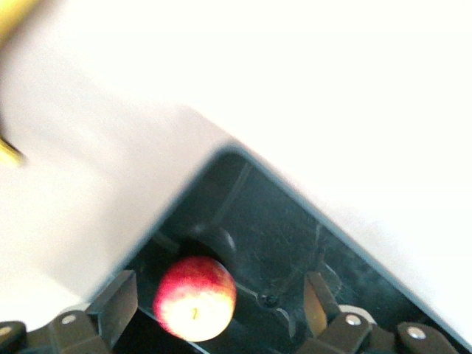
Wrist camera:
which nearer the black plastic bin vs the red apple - the red apple
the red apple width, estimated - 70 millimeters
